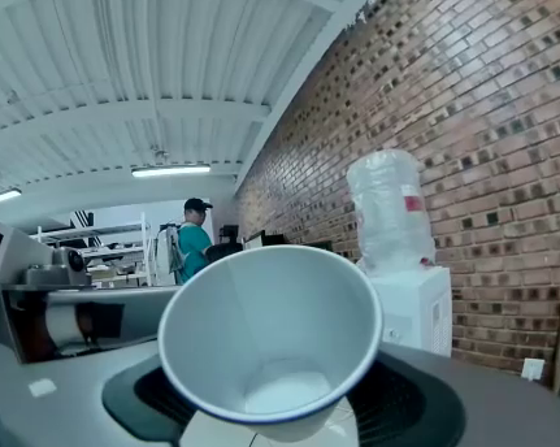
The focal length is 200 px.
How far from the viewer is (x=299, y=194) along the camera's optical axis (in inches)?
69.76

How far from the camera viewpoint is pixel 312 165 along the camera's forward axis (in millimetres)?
1560

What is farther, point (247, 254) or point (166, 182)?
point (166, 182)

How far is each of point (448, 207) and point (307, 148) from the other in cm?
117.0

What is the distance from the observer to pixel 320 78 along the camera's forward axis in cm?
135.2

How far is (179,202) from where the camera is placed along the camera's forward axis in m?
3.644

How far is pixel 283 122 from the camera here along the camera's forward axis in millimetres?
1925

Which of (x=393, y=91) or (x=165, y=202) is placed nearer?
(x=393, y=91)

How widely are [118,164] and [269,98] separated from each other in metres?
2.596

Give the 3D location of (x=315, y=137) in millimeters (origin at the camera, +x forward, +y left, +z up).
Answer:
(1494, -274, 683)

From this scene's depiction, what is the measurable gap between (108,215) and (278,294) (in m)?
4.466

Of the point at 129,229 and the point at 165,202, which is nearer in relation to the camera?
the point at 129,229

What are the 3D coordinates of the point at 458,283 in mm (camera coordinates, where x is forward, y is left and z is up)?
(642, -757, -237)

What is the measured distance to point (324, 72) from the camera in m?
1.296

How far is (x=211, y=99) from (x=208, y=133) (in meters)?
0.653

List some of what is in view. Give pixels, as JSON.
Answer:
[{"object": "cup", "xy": [270, 328]}]

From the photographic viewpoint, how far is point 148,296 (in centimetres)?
9.2

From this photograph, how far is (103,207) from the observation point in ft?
9.835
